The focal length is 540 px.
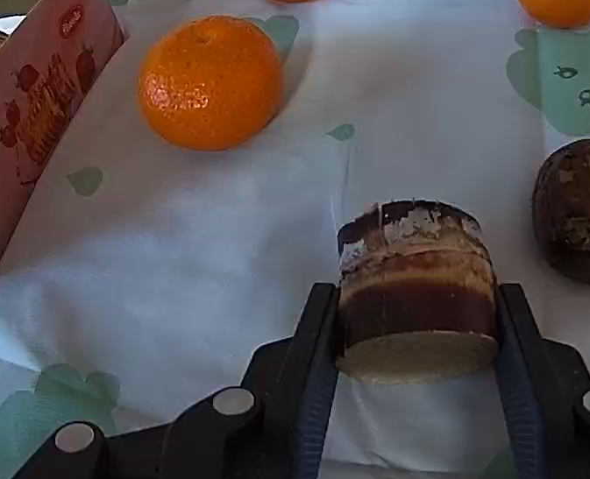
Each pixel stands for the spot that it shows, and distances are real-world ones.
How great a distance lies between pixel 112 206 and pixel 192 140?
0.116 feet

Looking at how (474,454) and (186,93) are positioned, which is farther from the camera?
(186,93)

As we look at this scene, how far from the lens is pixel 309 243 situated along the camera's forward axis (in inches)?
5.80

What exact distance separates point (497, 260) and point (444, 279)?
0.124 feet

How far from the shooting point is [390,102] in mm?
169

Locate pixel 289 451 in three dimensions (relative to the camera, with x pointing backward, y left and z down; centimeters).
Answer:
(-7.7, 0.2, 3.2)

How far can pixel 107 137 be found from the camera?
188 mm

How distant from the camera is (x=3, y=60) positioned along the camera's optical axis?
0.17m

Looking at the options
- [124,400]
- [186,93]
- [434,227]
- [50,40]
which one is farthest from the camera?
[50,40]

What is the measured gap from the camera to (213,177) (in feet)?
0.55

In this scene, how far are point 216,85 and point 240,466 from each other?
11.0 centimetres

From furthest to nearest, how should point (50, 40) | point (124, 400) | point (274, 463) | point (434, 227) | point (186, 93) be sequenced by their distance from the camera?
1. point (50, 40)
2. point (186, 93)
3. point (124, 400)
4. point (434, 227)
5. point (274, 463)

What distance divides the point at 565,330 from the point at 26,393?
145 mm

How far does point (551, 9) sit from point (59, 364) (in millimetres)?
200

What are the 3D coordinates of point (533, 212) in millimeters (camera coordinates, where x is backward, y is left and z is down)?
(-124, -58, -6)

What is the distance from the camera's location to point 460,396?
0.12 meters

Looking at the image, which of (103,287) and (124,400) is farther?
(103,287)

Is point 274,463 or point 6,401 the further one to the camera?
point 6,401

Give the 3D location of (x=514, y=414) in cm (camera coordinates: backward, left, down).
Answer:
(-9.2, -3.9, 3.4)

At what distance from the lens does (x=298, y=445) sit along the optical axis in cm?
7.9

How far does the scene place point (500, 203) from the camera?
13.8cm

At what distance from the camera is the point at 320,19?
20.4 centimetres

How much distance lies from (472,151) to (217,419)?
0.11 m
